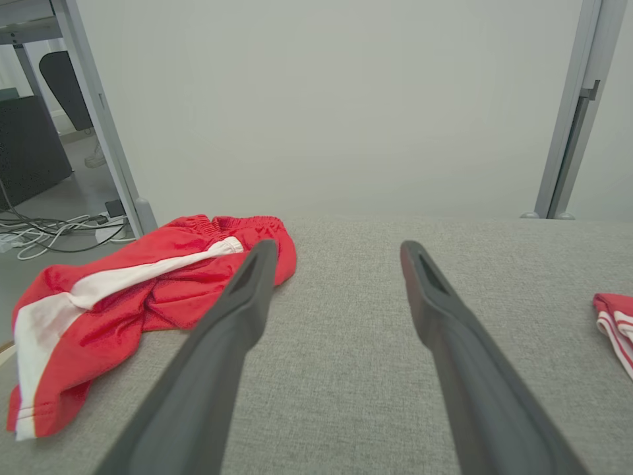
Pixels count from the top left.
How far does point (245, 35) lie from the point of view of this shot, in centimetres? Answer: 62.3cm.
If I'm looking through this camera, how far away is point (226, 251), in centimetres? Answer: 32.7cm.
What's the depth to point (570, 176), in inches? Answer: 23.1in.
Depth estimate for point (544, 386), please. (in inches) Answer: 7.3in.
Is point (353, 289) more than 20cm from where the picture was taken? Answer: Yes.
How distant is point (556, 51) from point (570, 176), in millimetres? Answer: 241mm.
